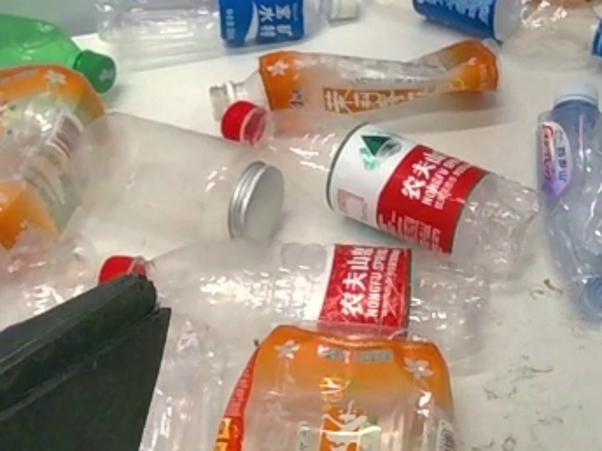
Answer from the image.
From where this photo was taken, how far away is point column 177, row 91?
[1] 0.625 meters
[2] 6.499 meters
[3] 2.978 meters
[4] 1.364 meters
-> 1
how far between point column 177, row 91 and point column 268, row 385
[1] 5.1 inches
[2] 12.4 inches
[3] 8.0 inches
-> 2
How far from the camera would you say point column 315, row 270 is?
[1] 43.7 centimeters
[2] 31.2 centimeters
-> 1
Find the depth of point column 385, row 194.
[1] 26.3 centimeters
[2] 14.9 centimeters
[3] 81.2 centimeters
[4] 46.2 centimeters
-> 4
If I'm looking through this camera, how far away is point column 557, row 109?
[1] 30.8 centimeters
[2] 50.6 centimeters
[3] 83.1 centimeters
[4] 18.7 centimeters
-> 2
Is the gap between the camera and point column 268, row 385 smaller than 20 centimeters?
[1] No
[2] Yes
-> 1
